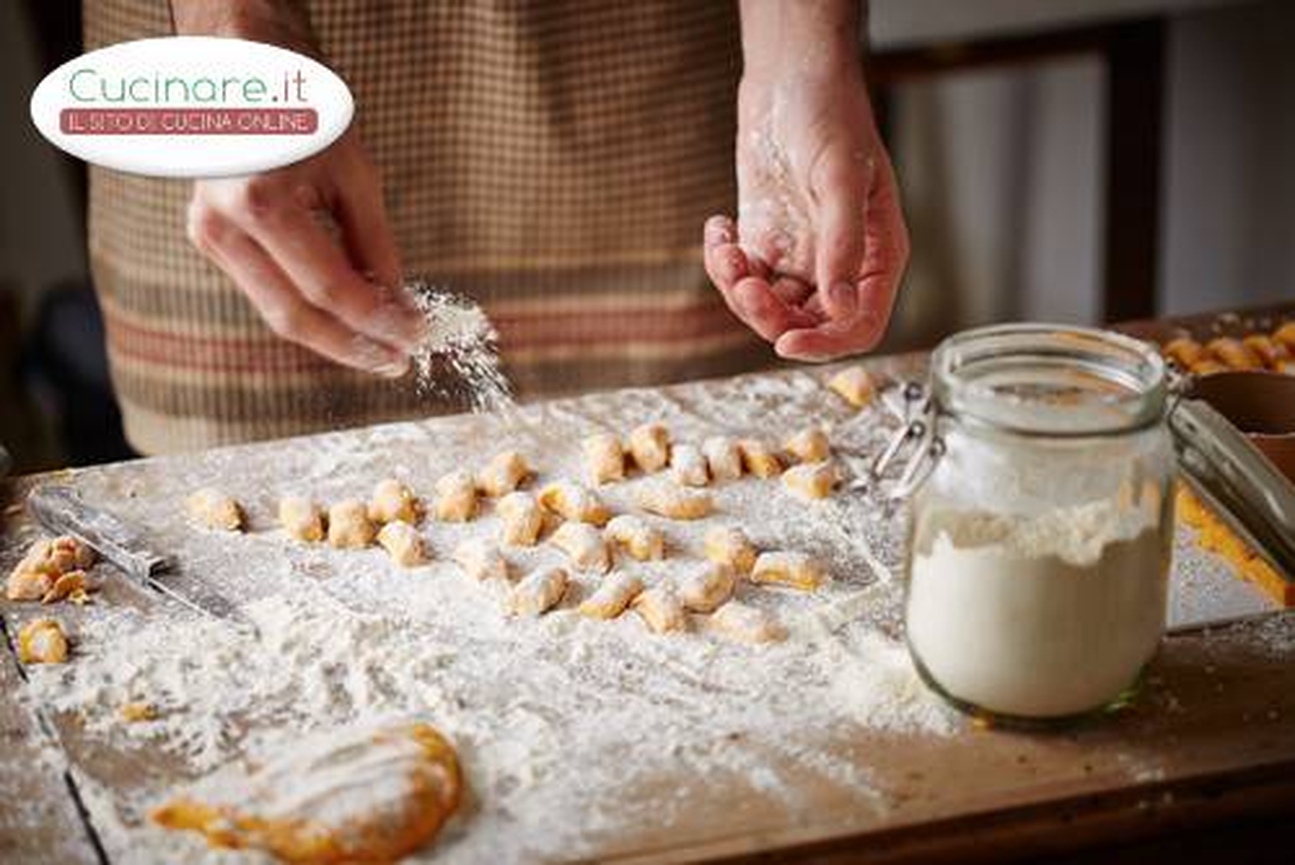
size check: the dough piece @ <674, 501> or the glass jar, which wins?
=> the glass jar
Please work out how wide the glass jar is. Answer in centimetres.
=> approx. 10.6 cm
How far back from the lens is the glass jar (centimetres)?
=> approx. 99.1 cm
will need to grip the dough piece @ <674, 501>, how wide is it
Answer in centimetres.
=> approx. 1.6 cm
